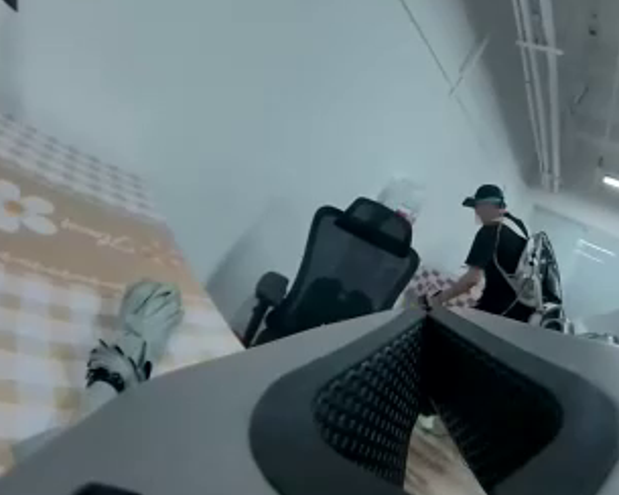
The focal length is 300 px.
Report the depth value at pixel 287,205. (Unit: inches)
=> 61.5
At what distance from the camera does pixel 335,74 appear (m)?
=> 1.278
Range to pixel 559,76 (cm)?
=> 170.5
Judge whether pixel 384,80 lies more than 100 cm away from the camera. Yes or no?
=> Yes.
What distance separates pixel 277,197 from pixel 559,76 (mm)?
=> 2493
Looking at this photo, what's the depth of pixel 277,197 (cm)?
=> 149.9
